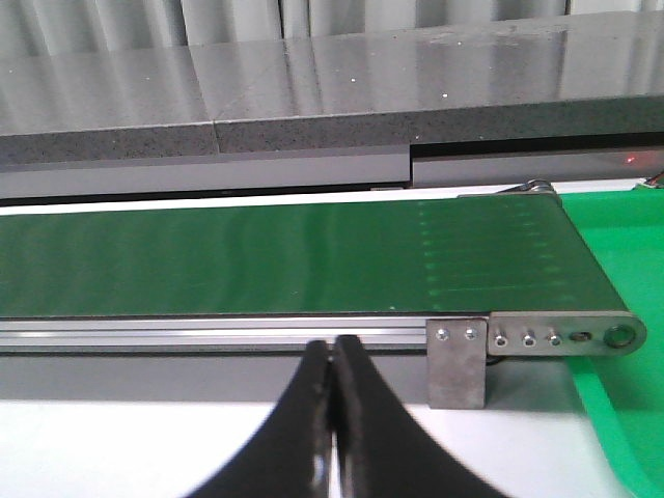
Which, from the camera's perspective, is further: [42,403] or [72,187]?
[72,187]

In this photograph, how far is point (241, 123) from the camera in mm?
567

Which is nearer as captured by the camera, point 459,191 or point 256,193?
point 459,191

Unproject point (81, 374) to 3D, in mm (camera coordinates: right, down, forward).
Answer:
(-186, 99, 376)

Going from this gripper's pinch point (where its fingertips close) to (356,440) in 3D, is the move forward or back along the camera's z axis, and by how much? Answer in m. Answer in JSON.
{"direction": "back", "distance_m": 0.042}

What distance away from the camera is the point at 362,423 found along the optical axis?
79 mm

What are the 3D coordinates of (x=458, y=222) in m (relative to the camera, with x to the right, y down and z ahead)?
(0.090, -0.012, 0.374)

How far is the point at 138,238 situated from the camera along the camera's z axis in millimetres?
401

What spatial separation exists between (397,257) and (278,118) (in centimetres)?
28.4

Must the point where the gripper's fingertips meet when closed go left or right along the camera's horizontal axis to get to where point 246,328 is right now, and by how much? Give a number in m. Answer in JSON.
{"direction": "left", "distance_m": 0.054}

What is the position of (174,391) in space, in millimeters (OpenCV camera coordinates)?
(-110, 105, 351)

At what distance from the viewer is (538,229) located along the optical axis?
0.355 meters

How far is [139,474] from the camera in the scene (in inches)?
11.64

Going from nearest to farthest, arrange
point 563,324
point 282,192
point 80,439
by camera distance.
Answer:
point 563,324
point 80,439
point 282,192

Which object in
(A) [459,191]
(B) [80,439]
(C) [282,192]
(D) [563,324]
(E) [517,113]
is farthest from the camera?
(C) [282,192]

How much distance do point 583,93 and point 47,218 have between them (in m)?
0.533

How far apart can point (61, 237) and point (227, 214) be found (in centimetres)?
13.4

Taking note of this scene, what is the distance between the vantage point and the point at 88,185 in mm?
641

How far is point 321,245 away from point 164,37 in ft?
3.234

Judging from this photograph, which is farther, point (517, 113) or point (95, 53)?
point (95, 53)

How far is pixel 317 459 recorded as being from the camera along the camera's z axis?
0.070 meters

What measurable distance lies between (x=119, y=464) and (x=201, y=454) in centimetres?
4.8

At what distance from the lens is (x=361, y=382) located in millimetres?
91

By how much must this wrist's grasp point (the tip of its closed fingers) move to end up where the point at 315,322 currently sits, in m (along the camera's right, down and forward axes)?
(-0.012, 0.017, 0.180)

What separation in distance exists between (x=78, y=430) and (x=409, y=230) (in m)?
0.258

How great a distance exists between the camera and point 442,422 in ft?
0.999

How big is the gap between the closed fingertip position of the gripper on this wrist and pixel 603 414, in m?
0.204
